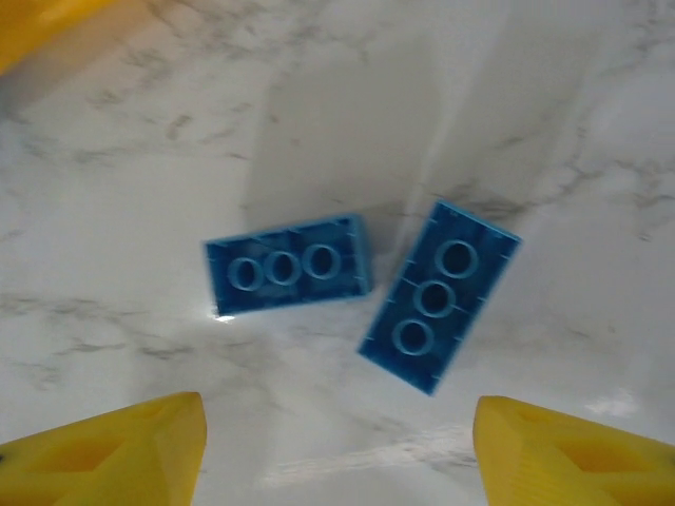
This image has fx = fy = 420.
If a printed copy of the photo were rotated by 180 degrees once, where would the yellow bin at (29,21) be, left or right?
right

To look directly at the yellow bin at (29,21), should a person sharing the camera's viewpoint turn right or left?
left

